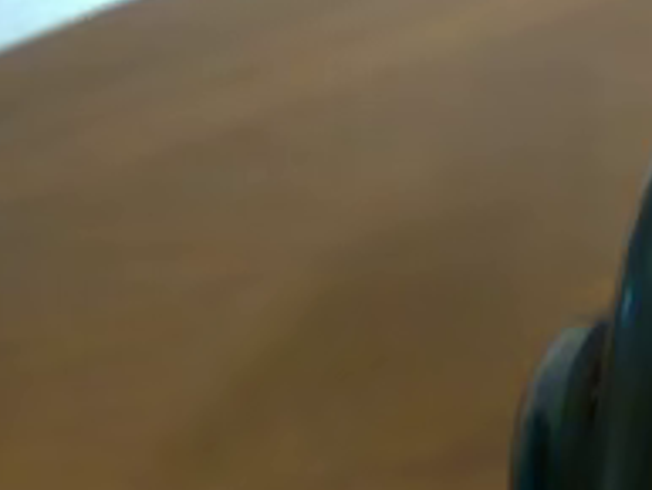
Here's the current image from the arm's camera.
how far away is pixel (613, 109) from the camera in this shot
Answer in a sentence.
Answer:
I'd estimate 0.483 meters.
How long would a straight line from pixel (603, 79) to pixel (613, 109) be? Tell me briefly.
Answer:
0.019 meters
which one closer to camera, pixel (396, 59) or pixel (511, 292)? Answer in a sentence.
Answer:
It's pixel (511, 292).
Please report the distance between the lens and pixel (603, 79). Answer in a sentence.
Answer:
Its depth is about 0.495 meters.
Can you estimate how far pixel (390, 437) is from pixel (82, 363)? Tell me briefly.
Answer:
Roughly 0.211 meters.
